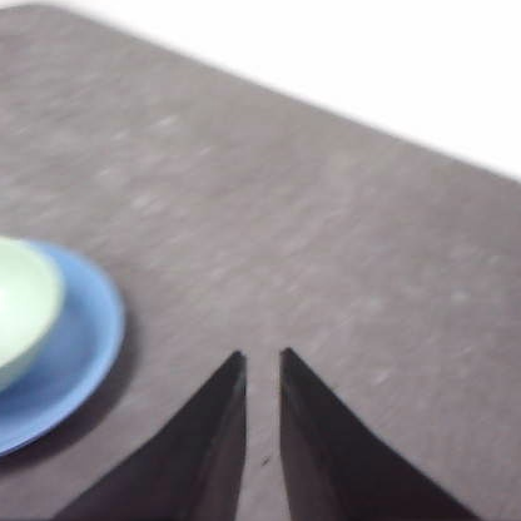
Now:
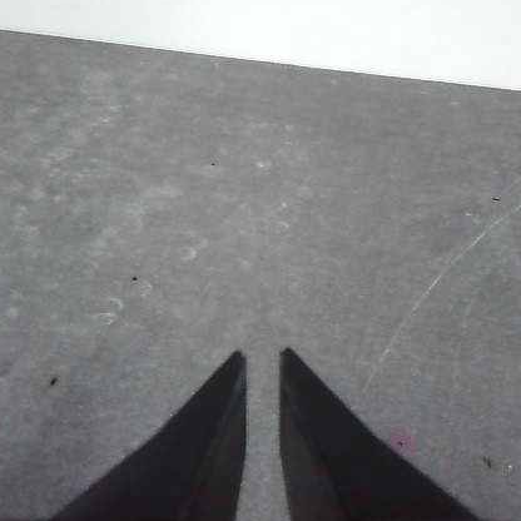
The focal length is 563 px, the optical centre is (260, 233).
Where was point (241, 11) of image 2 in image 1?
[482, 123]
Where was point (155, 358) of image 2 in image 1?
hidden
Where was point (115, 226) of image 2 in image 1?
[327, 328]
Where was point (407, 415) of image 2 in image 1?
out of view
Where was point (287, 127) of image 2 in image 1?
[492, 257]
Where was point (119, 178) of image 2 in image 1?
[338, 280]
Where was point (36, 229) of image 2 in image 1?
[272, 315]
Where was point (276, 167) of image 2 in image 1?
[470, 303]
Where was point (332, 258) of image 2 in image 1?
[495, 419]
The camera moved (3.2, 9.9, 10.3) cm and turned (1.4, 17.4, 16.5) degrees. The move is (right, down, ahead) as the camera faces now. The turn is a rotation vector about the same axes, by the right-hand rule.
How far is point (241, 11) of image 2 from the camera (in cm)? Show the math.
Match in image 1: (482, 123)
Lens distortion: small
With the camera's turn undone = (482, 123) rotated by (-1.4, -17.4, -16.5) degrees = (267, 112)
Shift in y = 112 − 11 = 101 px
Pixels from centre = 112 − 233 = -121 px
Depth = (focal length × move down − pixels from centre × move ahead) ÷ shift = (563 × 9.9 − (-121) × 10.3) ÷ 101 = (5573.7 − (-1246.3)) ÷ 101 = 6820 ÷ 101 = 67.5 cm
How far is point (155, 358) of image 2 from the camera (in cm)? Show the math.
Match in image 1: hidden, so can't triangulate
Depth ≈ 28.0 cm
